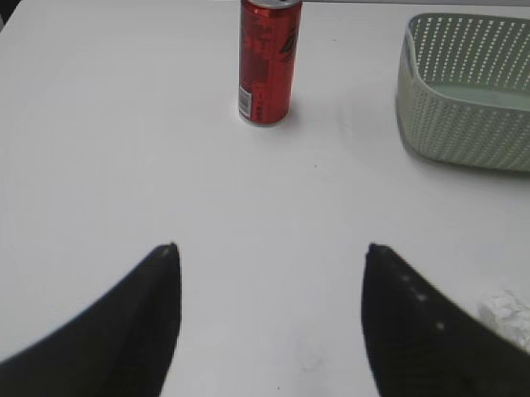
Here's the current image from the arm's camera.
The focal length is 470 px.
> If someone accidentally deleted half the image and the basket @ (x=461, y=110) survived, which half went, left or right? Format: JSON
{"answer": "left"}
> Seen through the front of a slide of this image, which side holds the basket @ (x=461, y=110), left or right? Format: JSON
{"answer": "right"}
